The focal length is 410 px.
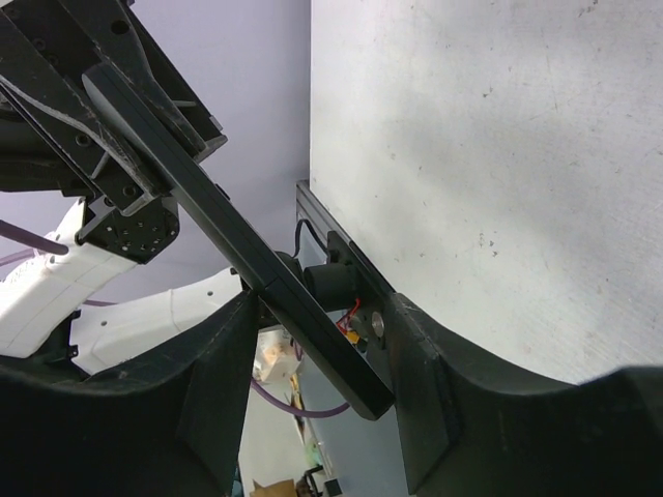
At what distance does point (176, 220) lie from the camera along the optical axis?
33.1 centimetres

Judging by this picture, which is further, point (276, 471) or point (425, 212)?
point (276, 471)

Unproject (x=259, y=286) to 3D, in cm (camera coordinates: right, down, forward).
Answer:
(-2.3, 1.3, 13.2)

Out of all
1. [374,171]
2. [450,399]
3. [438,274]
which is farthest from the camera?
[374,171]

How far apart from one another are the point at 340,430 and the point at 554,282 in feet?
1.904

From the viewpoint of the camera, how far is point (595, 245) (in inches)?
8.28

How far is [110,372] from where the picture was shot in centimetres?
7.3

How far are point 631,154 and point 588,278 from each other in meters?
0.066

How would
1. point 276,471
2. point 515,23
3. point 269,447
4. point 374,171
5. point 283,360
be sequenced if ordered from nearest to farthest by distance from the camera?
point 515,23, point 374,171, point 283,360, point 276,471, point 269,447

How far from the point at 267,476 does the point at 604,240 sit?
8.170 ft

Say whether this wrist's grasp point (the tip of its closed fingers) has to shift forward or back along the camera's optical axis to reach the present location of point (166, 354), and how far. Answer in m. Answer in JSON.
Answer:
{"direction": "back", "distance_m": 0.064}

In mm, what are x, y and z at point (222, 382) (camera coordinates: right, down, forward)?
(-24, 30, 90)

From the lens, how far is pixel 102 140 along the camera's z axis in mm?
143

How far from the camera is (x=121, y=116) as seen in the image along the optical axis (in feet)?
0.439

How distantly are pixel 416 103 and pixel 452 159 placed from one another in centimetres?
7.1

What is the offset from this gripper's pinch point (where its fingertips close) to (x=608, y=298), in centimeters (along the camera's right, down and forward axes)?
(14.6, 0.8, 5.8)

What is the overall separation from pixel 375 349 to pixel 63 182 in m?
0.374

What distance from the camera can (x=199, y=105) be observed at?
8.18 inches

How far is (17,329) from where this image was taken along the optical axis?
14.70 inches

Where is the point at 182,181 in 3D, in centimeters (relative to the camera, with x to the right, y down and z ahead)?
(-4.8, -2.1, 13.3)

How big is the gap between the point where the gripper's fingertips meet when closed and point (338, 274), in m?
0.366

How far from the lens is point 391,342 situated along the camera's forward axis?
128mm

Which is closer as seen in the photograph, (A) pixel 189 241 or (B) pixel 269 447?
(A) pixel 189 241

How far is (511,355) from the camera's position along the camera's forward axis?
28.1 centimetres

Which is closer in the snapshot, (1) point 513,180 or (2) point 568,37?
(2) point 568,37

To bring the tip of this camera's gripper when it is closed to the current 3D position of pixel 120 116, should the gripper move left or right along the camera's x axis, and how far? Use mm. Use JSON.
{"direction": "left", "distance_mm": 66}

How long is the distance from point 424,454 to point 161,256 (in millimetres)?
726
